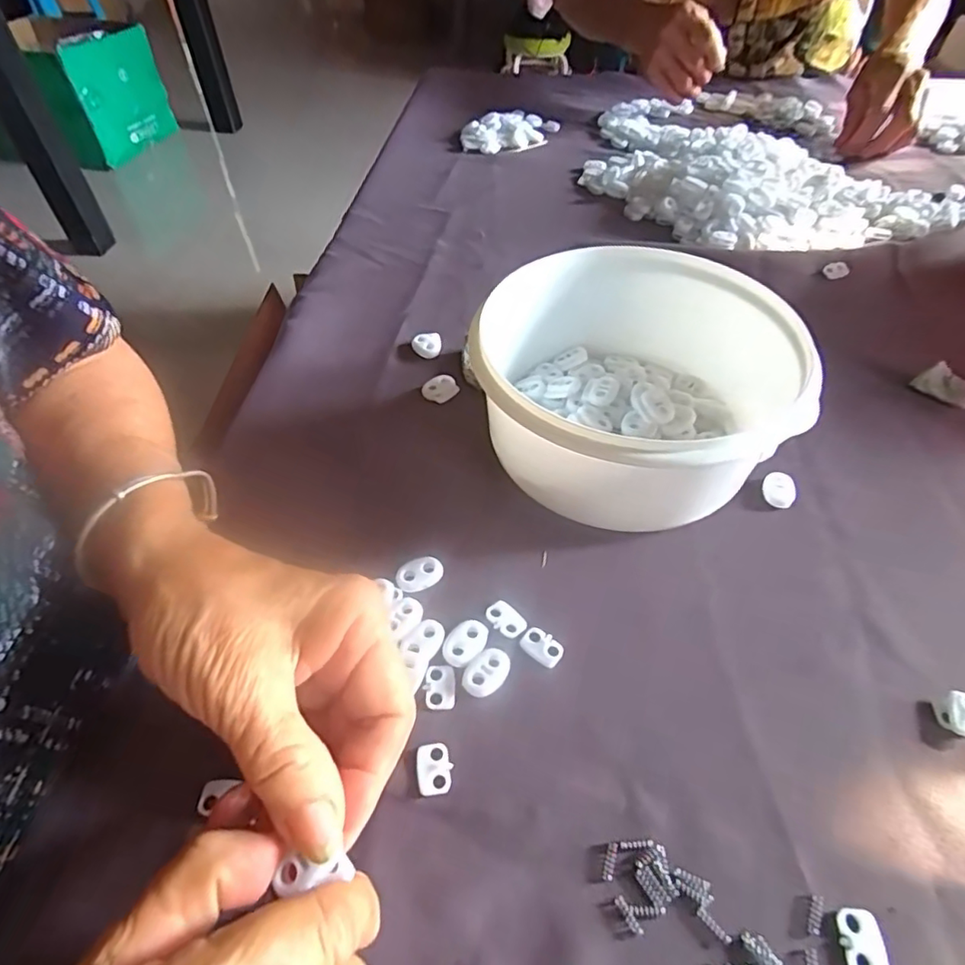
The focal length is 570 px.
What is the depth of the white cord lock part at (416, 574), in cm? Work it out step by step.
Endpoints: (396, 585), (441, 563)
True span: about 2.4 cm
Span in pixels = sqrt((441 - 396)^2 + (585 - 563)^2) = 50 px
Depth = focal length * true span / span in pixels = 570 * 2.4 / 50 = 27.4 cm
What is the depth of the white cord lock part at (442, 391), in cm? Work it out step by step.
Endpoints: (424, 398), (455, 380)
True span: about 2.3 cm
Span in pixels = sqrt((455 - 424)^2 + (398 - 380)^2) = 36 px
Depth = focal length * true span / span in pixels = 570 * 2.3 / 36 = 36.4 cm
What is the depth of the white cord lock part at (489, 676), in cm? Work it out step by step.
Endpoints: (506, 653), (467, 693)
True span: about 2.4 cm
Span in pixels = sqrt((506 - 467)^2 + (693 - 653)^2) = 56 px
Depth = focal length * true span / span in pixels = 570 * 2.4 / 56 = 24.4 cm
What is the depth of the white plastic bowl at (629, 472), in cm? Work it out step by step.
Endpoints: (465, 366), (823, 366)
True span: about 19.1 cm
Span in pixels = 823 - 465 = 358 px
Depth = focal length * true span / span in pixels = 570 * 19.1 / 358 = 30.4 cm
